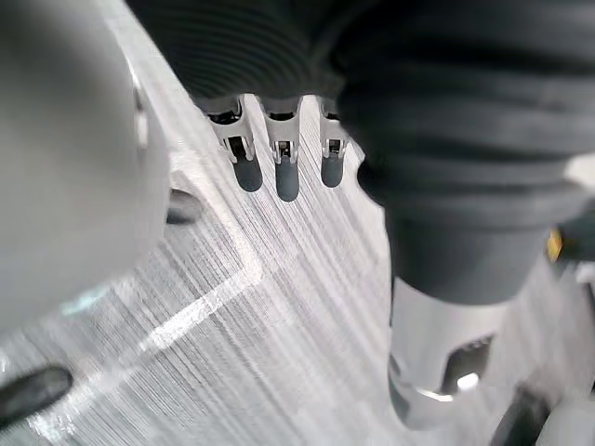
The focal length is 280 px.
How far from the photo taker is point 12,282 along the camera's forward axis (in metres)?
0.182

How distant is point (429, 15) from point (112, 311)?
590mm

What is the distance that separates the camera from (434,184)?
4.9 cm

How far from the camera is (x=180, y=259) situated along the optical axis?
52.9 centimetres

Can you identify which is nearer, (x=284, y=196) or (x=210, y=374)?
(x=284, y=196)

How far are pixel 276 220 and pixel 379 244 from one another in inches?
11.79

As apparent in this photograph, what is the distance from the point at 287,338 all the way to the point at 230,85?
60.9 cm

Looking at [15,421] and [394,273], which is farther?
[15,421]

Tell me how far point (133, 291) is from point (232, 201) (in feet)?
0.790

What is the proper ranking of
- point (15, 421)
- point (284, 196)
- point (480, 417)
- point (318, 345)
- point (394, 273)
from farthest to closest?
point (480, 417)
point (318, 345)
point (15, 421)
point (284, 196)
point (394, 273)

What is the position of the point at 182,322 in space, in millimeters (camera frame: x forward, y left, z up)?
(531, 231, -172)

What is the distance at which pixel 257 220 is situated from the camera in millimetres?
598

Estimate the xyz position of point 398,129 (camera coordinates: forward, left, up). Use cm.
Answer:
(4.8, -1.6, 1.7)

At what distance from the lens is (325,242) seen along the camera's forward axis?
672 millimetres

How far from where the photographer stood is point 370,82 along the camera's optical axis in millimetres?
49

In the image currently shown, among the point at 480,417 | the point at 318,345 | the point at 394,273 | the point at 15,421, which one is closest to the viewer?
the point at 394,273

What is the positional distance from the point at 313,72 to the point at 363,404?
0.807 meters

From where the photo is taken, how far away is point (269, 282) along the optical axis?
23.87 inches

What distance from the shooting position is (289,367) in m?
0.620

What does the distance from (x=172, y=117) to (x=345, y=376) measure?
2.229 feet

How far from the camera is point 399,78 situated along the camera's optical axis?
45mm

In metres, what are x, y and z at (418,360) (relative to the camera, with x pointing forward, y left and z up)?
(0.068, -0.027, -0.031)

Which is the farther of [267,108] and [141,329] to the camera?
[141,329]
